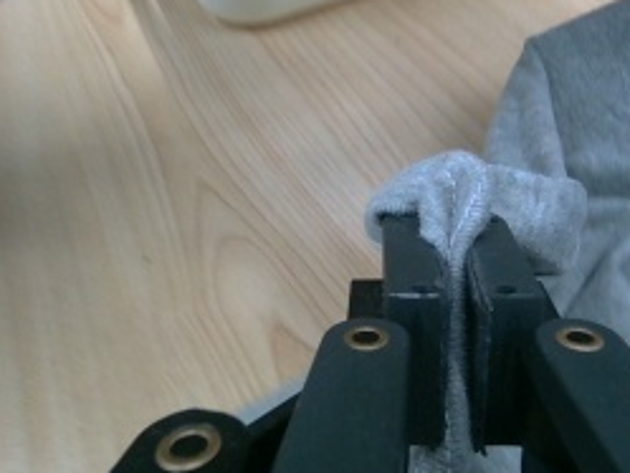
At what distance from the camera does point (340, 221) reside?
204 mm

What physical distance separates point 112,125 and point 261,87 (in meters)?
0.067

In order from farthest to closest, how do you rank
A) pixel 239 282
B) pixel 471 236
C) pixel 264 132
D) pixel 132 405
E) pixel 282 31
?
pixel 282 31
pixel 264 132
pixel 239 282
pixel 132 405
pixel 471 236

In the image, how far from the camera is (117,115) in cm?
25.8

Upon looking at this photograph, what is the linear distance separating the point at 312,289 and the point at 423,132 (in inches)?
3.32

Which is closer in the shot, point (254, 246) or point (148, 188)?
point (254, 246)

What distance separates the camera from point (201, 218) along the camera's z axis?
8.43 inches

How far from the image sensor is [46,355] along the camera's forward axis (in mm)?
190

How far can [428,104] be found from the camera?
233 millimetres

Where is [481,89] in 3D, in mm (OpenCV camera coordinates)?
(74, -65, 234)

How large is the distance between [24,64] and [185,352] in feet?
0.642

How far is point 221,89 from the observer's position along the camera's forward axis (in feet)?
0.849

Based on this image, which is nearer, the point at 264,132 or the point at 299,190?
the point at 299,190

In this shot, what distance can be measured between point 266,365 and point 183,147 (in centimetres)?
10.8

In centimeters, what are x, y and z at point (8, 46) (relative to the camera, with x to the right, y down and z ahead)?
(-15.7, -9.9, 30.4)

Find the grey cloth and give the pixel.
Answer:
[476,198]

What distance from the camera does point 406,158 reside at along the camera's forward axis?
0.217 m

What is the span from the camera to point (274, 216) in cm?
21.0
